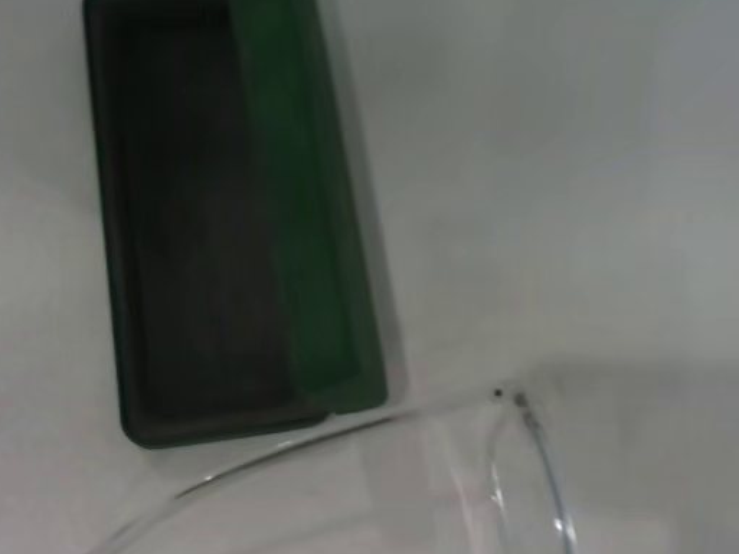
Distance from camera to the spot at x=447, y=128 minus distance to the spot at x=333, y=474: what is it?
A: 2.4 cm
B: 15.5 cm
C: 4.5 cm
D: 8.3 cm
C
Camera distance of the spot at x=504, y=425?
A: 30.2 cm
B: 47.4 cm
A
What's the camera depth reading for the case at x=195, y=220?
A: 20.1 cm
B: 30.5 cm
B
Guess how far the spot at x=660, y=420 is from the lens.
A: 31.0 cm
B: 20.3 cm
A
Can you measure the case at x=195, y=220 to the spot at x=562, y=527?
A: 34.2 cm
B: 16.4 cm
B
